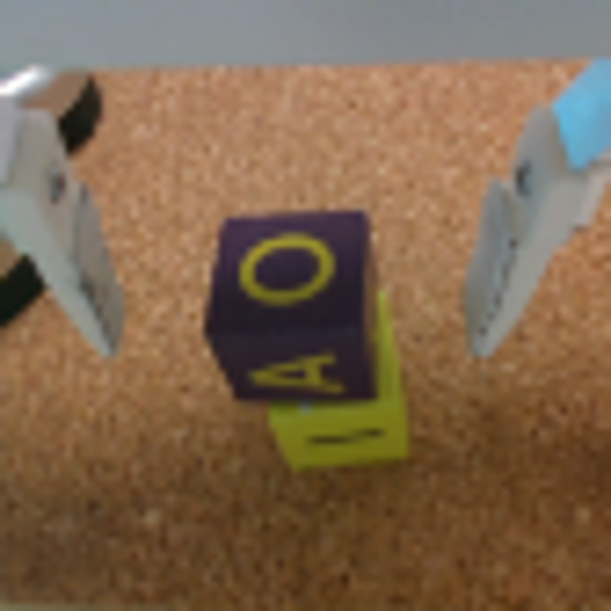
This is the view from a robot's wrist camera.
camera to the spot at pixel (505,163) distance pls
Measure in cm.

The depth is 26.9 centimetres.

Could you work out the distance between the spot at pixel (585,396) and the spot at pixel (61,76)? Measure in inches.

approx 8.8 inches

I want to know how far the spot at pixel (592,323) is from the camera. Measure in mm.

It's 232 millimetres away.

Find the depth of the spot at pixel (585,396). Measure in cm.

It's 21.9 centimetres away.

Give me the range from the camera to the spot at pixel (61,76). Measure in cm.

I'd say 29.7 centimetres.

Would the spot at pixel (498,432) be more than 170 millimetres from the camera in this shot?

yep

